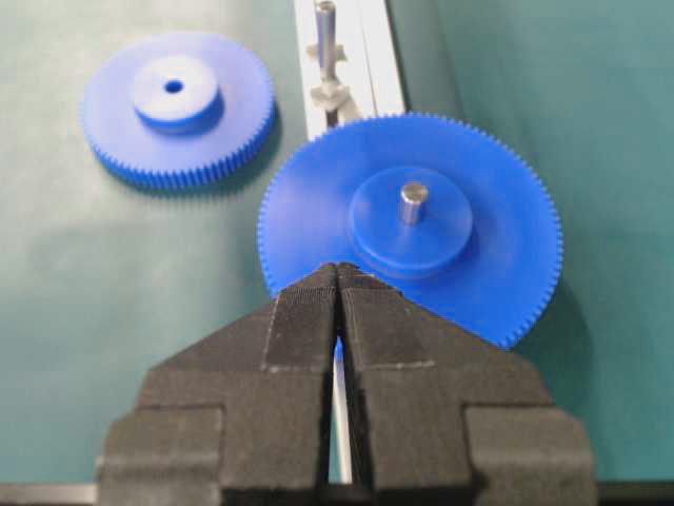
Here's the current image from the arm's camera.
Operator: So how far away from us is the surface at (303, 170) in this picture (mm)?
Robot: 361 mm
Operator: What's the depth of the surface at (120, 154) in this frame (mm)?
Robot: 416 mm
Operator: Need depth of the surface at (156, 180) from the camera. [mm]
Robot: 412 mm
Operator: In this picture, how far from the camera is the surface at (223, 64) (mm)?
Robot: 455 mm
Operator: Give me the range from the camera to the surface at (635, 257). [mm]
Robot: 391 mm
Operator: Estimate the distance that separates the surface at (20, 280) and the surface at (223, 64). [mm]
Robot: 189 mm
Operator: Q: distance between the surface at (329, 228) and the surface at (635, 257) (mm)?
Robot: 182 mm
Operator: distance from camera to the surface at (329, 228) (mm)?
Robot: 344 mm
